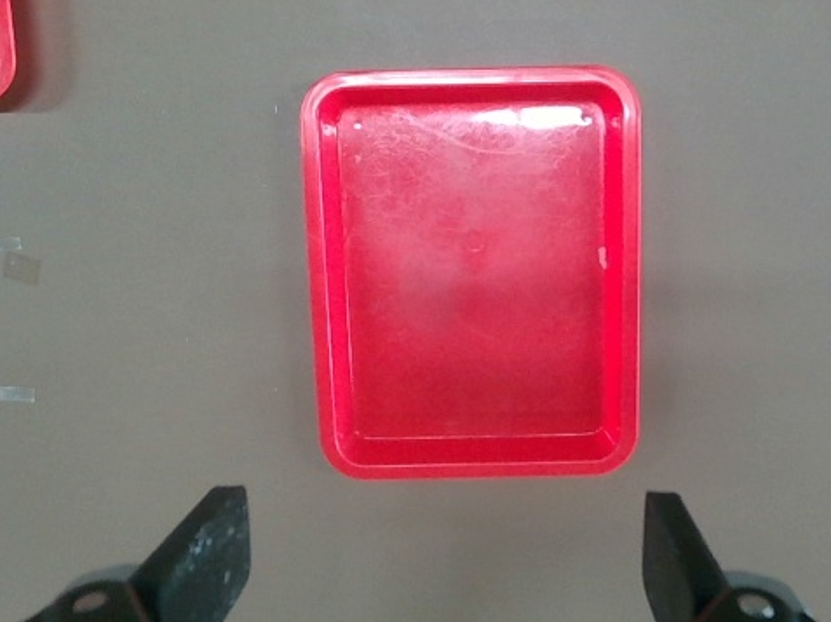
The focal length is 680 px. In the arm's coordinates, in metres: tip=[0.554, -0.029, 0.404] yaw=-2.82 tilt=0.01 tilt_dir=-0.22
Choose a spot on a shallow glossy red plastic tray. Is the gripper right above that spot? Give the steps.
Shallow glossy red plastic tray: at (471, 196)
Spot straight below the gripper: (485, 278)
Gap right in the image ≈ -0.011 m
Gap up in the image ≈ 0.069 m
Image right, in the arm's axes = (cos(yaw), sin(yaw)) = (cos(-2.82), sin(-2.82)) = (-0.949, -0.316)
Image up, in the arm's axes = (-sin(yaw), cos(yaw)) = (0.316, -0.949)
Move = gap right × image right + gap up × image up = -0.011 × (-0.949, -0.316) + 0.069 × (0.316, -0.949) = (0.032, -0.062) m
New position = tip + move = (0.554, -0.029) + (0.032, -0.062) = (0.586, -0.091) m
Distance to move = √(0.032² + (-0.062)²) = 0.070 m
Lined up (within 0.02 m)? 0.070 ≥ 0.02, so no
